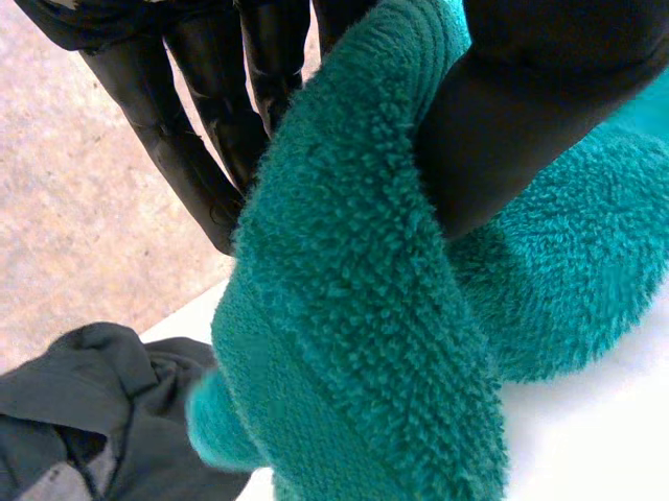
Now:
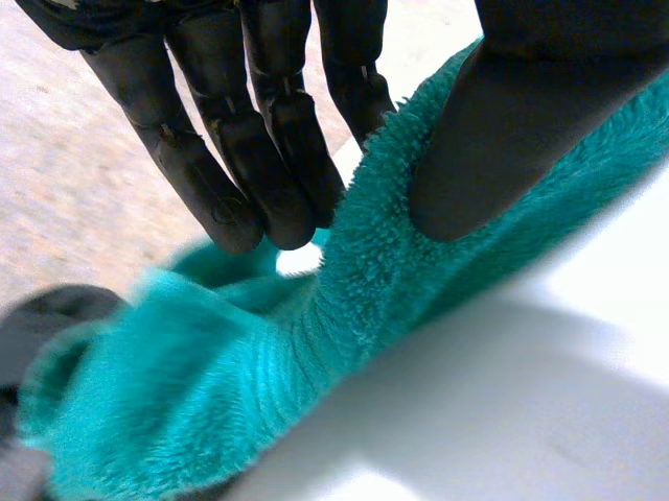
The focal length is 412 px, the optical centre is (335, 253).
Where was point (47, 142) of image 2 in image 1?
[86, 134]
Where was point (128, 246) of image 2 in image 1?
[131, 241]
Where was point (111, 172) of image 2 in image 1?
[136, 174]
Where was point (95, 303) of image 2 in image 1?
[121, 344]
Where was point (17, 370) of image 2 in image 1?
[66, 408]
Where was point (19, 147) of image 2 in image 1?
[60, 133]
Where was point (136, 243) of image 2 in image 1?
[139, 240]
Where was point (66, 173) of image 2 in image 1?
[95, 165]
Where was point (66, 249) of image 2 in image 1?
[76, 231]
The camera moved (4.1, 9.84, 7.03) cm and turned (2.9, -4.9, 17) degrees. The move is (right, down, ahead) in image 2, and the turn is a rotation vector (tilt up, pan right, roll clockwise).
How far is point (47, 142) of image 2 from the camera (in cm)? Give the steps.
In image 1: (86, 134)
Lens distortion: small
With the camera's turn undone = (86, 134) rotated by (-2.9, 4.9, -17) degrees = (114, 229)
Shift in y = 229 - 142 = 87 px
Pixels from centre = 229 - 253 = -24 px
Depth = (focal length * move down - pixels from centre * move ahead) / shift = (412 * 9.84 - (-24) * 7.03) / 87 = (4054.08 - (-168.72)) / 87 = 4222.8 / 87 = 48.5 cm
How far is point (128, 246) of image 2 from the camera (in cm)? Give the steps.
In image 1: (131, 241)
Lens distortion: small
With the camera's turn undone = (131, 241) rotated by (-2.9, 4.9, -17) degrees = (180, 315)
Shift in y = 315 - 246 = 69 px
Pixels from centre = 315 - 253 = 62 px
Depth = (focal length * move down - pixels from centre * move ahead) / shift = (412 * 9.84 - 62 * 7.03) / 69 = (4054.08 - 435.86) / 69 = 3618.22 / 69 = 52.4 cm
